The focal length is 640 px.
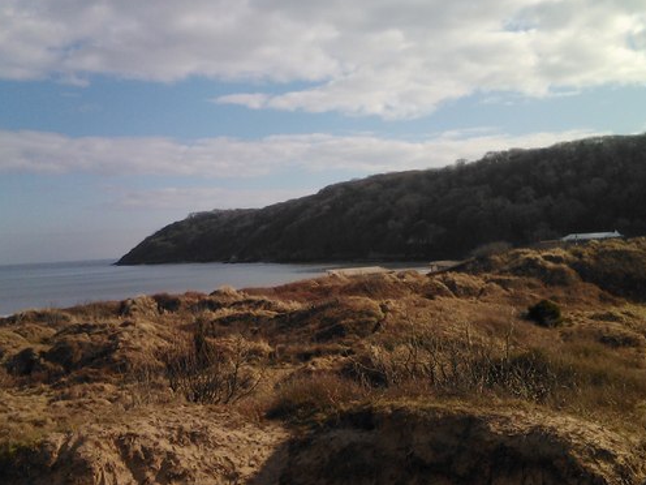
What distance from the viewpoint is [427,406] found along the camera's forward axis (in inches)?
325

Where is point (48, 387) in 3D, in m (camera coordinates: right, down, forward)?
(-7.41, 3.93, 17.78)

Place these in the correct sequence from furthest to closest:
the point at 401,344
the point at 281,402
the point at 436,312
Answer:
the point at 436,312 → the point at 401,344 → the point at 281,402

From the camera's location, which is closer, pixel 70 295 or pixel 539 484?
pixel 539 484

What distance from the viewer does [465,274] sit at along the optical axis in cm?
3626

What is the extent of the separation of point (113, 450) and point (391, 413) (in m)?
3.50

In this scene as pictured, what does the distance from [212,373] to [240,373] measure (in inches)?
63.3

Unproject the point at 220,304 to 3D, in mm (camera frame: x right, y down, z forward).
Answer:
(-5136, 3114, 32497)

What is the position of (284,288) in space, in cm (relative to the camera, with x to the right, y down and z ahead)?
(-247, 300, 4160)

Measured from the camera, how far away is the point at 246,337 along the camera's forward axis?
22.3m

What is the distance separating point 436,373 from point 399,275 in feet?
93.1

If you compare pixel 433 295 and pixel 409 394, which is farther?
pixel 433 295

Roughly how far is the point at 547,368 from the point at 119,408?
25.3 feet

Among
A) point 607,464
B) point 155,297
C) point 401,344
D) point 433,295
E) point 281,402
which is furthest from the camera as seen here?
point 155,297

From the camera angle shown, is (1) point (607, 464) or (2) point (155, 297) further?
(2) point (155, 297)

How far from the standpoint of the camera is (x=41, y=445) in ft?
27.3

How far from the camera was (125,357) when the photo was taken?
19.4 m

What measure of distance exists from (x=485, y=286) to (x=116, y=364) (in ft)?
64.5

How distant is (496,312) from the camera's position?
80.7 feet

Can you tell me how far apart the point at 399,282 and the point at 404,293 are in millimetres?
3290

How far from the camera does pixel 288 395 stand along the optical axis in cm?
1028

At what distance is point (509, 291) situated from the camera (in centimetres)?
3170

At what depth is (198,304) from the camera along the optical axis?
33374mm
